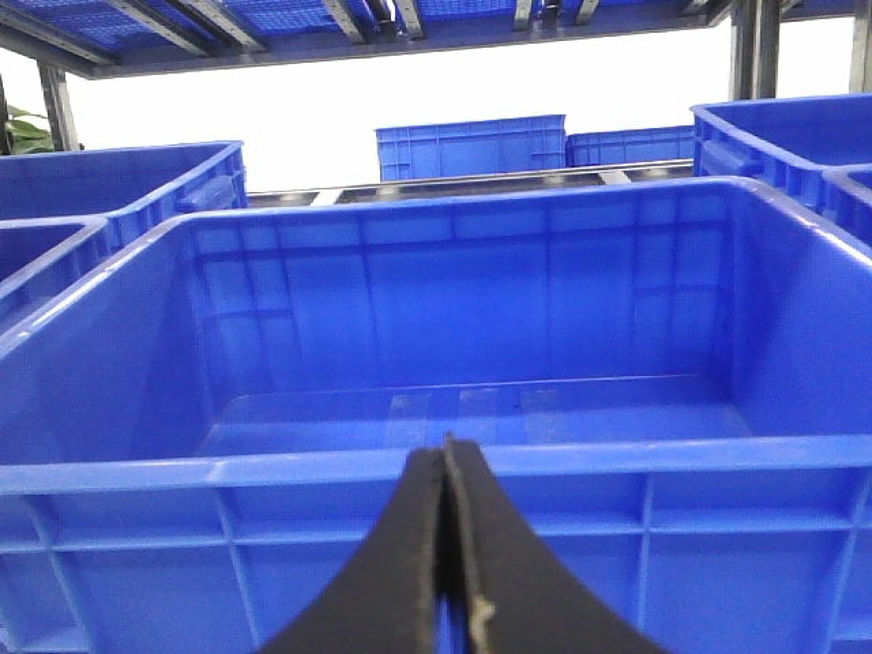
the box near [450, 470] vertical displacement from TCP boresight, wrist camera - Up by 1.3 centimetres
camera range to the box near [450, 470] - 10.1 centimetres
